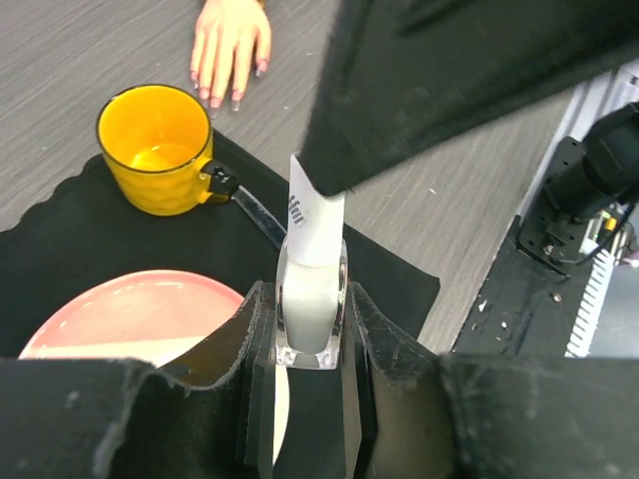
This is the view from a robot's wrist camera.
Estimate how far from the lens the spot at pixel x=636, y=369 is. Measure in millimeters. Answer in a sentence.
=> The range from the camera to the spot at pixel x=636, y=369 is 33 mm.
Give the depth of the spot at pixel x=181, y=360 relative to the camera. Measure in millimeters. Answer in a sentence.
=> In this image, the depth of the spot at pixel x=181, y=360 is roughly 81 mm.
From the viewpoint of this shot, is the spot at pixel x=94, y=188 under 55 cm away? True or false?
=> true
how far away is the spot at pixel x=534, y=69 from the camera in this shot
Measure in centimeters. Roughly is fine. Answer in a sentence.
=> The depth of the spot at pixel x=534, y=69 is 8 cm.
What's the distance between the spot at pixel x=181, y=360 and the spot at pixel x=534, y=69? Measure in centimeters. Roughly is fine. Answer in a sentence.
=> Measured in 3D, the distance from the spot at pixel x=181, y=360 to the spot at pixel x=534, y=69 is 9 cm.
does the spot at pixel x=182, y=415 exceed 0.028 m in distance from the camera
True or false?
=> true
